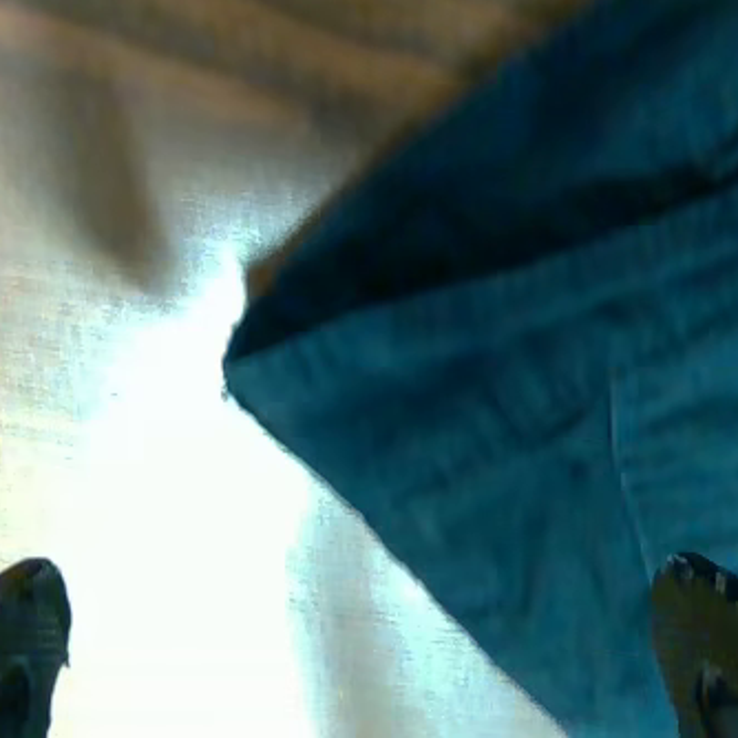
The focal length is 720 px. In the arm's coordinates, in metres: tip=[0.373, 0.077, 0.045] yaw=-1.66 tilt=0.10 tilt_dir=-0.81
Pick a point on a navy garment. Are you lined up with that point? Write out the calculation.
Navy garment: at (657, 328)
Going straight down, the gripper lands at: (340, 407)
Gap right in the picture: about 0.064 m
Gap up in the picture: about 0.017 m
Picture right, in the arm's axes = (cos(yaw), sin(yaw)) = (cos(-1.66), sin(-1.66)) = (-0.089, -0.996)
Picture up, in the arm's axes = (-sin(yaw), cos(yaw)) = (0.996, -0.089)
Move = gap right * picture right + gap up * picture up = 0.064 * (-0.089, -0.996) + 0.017 * (0.996, -0.089) = (0.011, -0.065) m
Target = tip + move = (0.373, 0.077) + (0.011, -0.065) = (0.384, 0.012) m
Length of the move = sqrt(0.011^2 + (-0.065)^2) = 0.066 m
Lined up (within 0.02 m)? 0.066 >= 0.02, so no
